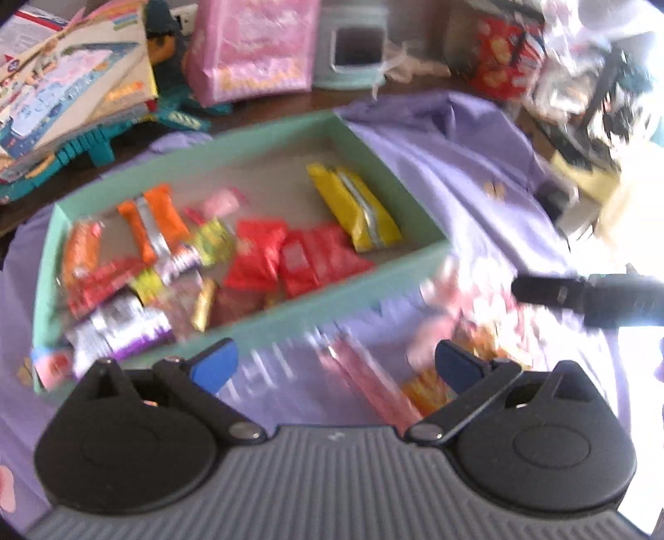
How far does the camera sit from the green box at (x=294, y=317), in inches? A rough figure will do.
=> Its depth is about 9 inches.
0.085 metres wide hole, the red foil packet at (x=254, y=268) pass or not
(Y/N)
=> Y
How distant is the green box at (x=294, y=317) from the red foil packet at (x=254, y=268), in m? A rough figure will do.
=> roughly 0.07 metres
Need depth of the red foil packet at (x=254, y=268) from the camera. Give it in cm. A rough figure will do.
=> Somewhere near 27 centimetres.
